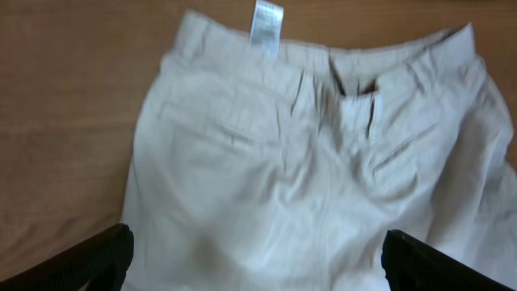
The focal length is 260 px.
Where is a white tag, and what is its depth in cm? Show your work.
Position in the image: (268, 15)
Edges: (252, 26), (280, 30)
Apparent span = sqrt((280 - 252)^2 + (30 - 26)^2) = 28 px
Real span ≈ 3.6 cm
Distance from the camera = focal length * real span / apparent span = 260 * 3.6 / 28 = 33.4 cm
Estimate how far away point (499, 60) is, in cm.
42.0
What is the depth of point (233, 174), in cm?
29.7
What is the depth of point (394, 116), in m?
0.358
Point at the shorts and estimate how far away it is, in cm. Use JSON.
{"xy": [313, 149], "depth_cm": 32.3}
